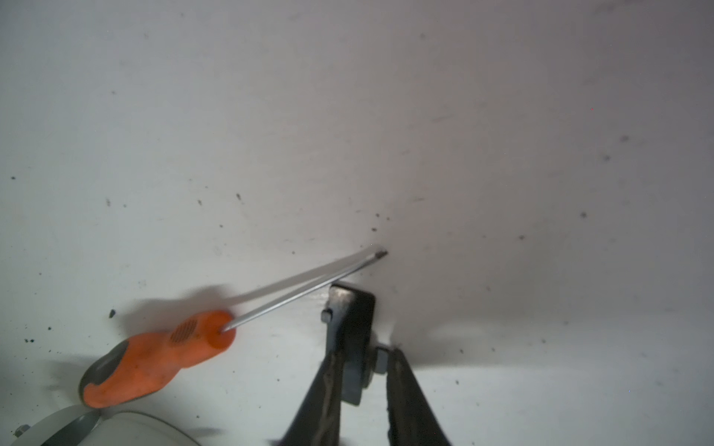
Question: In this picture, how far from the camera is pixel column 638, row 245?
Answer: 63 mm

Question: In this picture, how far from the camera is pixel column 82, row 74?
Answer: 80 mm

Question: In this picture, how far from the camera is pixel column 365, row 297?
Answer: 87 mm

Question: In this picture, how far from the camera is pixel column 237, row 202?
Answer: 85 mm

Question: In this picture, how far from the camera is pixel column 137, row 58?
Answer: 74 mm

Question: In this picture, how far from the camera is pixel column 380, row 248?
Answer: 80 mm

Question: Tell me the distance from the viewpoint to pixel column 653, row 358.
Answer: 73 mm

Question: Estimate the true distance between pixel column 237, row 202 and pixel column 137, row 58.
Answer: 47 mm

